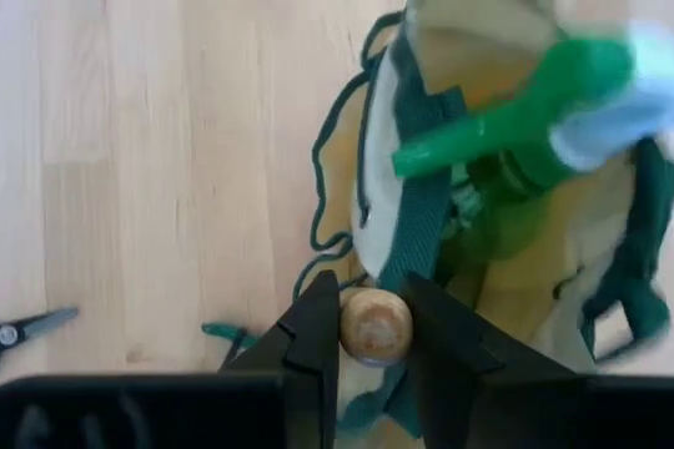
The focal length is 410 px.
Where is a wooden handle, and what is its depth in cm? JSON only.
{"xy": [375, 317], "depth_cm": 8.3}
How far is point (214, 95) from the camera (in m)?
0.266
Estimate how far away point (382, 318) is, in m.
0.083
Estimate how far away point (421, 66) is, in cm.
13.7
